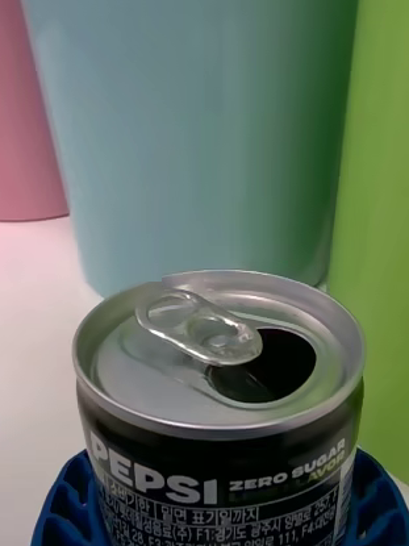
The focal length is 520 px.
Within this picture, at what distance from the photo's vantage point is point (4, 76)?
290 millimetres

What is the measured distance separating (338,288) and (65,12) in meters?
0.141

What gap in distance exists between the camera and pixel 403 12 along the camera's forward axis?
0.122 meters

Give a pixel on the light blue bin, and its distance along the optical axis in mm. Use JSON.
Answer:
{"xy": [184, 58], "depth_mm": 184}

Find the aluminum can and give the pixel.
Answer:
(220, 451)

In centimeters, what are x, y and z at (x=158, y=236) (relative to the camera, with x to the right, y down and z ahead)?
(-2.0, -1.6, 23.3)

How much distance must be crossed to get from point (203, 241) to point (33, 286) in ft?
0.374

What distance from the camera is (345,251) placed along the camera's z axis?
0.581ft

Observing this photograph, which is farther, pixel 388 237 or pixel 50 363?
pixel 50 363

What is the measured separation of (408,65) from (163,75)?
0.304 feet

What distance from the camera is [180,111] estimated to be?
0.643 ft

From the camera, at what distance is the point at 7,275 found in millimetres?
301

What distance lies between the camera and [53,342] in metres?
0.252

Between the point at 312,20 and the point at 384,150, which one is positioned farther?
the point at 312,20

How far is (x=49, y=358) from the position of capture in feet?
0.799

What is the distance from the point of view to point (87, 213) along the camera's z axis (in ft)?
0.827

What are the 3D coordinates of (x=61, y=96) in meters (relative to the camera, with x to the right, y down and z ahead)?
(-0.059, -0.073, 0.218)

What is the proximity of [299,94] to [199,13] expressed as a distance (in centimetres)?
4.9

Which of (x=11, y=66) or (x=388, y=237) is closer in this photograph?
(x=388, y=237)
